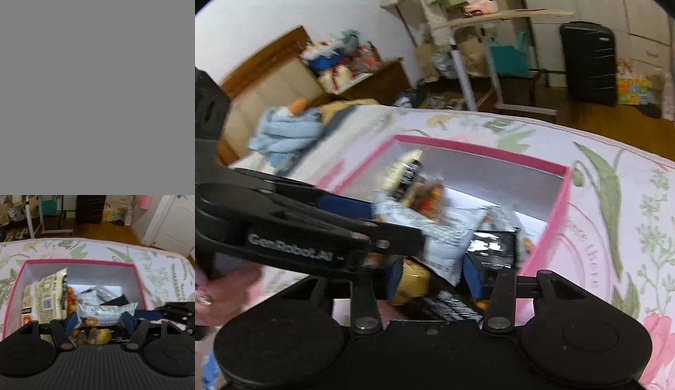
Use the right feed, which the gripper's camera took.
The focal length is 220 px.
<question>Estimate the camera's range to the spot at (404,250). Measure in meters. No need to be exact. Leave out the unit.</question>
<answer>0.14</answer>
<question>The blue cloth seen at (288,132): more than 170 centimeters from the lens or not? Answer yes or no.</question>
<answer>No</answer>
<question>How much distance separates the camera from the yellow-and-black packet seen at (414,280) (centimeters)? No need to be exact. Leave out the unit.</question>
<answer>21</answer>
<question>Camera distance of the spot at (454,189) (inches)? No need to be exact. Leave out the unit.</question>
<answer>15</answer>
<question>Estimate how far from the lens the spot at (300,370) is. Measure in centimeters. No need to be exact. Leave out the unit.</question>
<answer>3</answer>
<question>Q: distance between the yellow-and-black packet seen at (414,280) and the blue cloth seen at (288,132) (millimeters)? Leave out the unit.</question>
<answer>923</answer>
